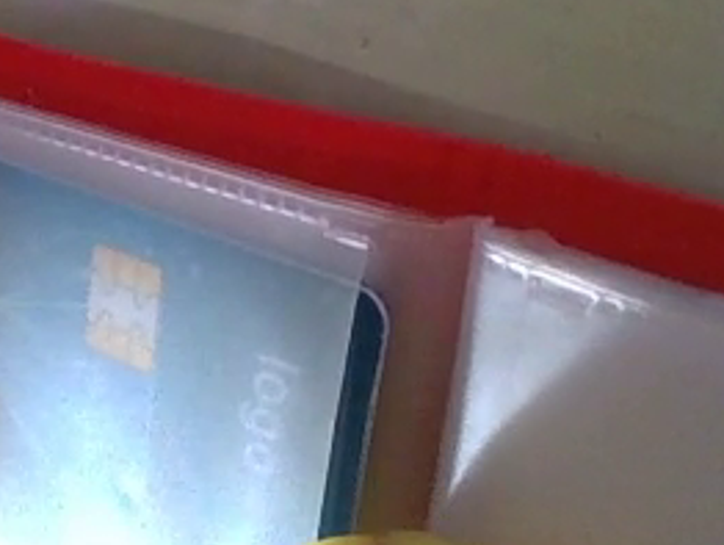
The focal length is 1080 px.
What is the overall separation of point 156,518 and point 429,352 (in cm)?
3.8

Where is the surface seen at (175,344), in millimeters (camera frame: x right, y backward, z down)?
(-17, -101, 7)

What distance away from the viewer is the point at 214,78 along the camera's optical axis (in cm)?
10.4

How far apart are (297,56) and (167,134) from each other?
0.014 meters

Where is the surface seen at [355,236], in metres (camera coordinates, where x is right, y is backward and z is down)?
(-0.001, -0.089, -0.003)

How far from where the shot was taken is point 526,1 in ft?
0.283

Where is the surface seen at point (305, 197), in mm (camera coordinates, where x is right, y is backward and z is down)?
(-5, -90, -6)

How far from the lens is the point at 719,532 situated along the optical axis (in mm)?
79

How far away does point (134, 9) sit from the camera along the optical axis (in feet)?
0.354

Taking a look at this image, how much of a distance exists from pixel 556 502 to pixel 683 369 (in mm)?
15

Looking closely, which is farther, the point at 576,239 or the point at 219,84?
the point at 219,84

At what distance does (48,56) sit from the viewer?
0.109 metres

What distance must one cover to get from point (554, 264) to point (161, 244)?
3.7cm

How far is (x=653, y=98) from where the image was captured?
8.3cm

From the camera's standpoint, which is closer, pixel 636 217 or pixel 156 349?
pixel 636 217

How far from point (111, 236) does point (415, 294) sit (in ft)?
0.105

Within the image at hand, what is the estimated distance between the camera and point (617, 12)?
0.083m

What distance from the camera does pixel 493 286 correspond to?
84 millimetres

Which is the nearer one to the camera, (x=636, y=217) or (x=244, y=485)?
(x=636, y=217)

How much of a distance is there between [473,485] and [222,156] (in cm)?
3.6

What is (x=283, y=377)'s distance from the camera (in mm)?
96
